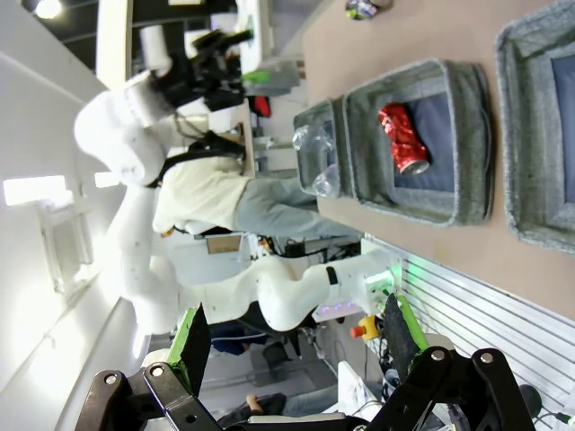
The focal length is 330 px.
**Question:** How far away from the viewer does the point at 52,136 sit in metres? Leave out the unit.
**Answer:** 2.42

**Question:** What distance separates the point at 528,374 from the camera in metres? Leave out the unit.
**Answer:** 0.45

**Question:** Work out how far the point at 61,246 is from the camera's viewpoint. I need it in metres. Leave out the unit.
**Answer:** 2.40

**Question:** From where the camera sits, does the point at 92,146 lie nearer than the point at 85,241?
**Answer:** yes

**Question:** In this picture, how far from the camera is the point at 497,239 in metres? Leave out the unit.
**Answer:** 0.38

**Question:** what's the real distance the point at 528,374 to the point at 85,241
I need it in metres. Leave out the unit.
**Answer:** 3.56

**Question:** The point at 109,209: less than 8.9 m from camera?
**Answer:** yes

